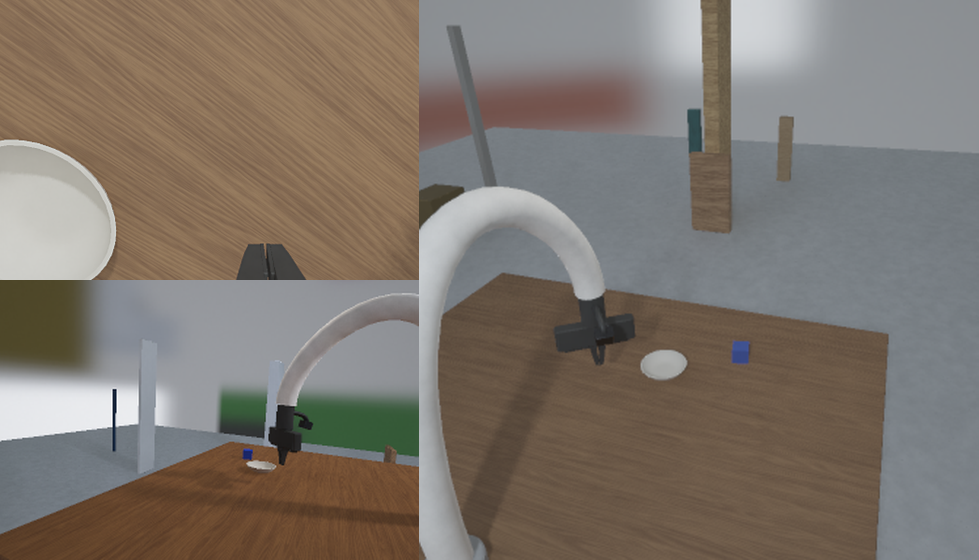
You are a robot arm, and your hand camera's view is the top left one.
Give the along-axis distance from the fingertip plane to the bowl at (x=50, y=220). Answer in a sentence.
The forward offset of the bowl at (x=50, y=220) from the gripper's fingertips along the gripper's pointing direction is 0.057 m.
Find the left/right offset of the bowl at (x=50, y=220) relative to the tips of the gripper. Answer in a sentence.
To line the gripper up with the bowl at (x=50, y=220), it needs to move 0.142 m left.
